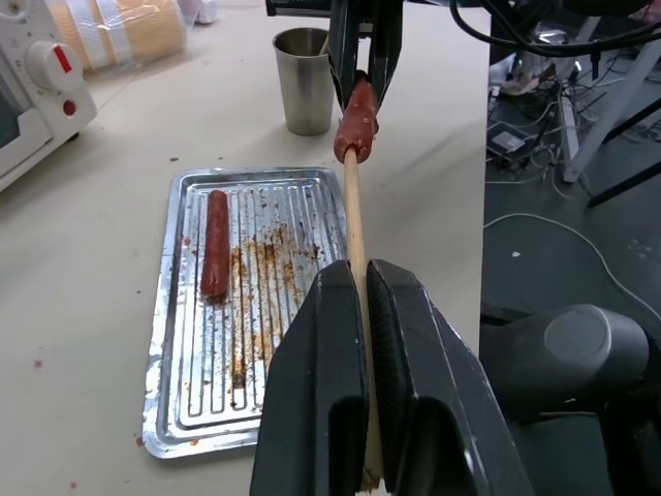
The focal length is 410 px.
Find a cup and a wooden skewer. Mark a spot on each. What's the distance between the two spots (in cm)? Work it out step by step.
Cup: at (304, 81), depth ~ 36.4 cm
Wooden skewer: at (353, 222), depth ~ 11.7 cm
Difference in the image plane ~ 14.6 cm
Depth difference = 36.4 - 11.7 = 24.7 cm
Distance = sqrt(difference in the image plane**2 + depth difference**2) = sqrt(14.6**2 + 24.7**2) = 28.7 cm
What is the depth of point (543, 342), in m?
0.41
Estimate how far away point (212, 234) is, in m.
0.30
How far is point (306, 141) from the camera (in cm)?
39.1
